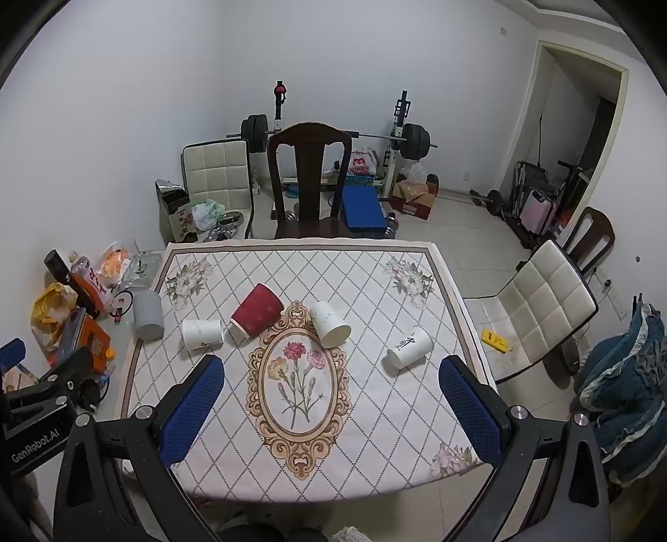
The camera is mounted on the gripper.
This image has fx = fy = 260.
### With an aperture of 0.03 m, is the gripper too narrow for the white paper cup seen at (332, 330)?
yes

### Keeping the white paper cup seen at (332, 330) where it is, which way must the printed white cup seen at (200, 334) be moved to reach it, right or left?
right

